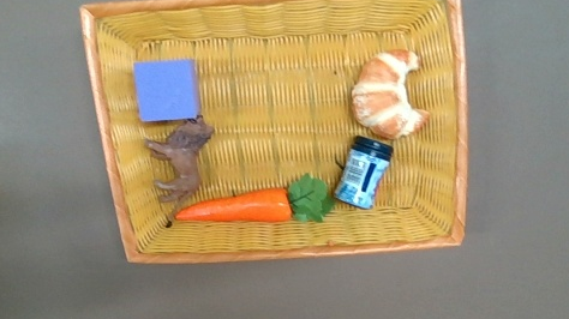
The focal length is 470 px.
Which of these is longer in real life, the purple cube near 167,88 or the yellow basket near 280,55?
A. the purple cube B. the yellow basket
B.
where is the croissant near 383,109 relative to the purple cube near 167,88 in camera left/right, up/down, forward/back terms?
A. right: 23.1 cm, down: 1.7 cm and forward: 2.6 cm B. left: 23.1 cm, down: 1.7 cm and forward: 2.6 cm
A.
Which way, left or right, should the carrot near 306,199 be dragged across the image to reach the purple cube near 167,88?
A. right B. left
B.
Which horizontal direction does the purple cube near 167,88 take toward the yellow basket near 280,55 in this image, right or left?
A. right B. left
A.
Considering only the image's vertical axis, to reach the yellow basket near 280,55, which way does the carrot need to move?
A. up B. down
A.
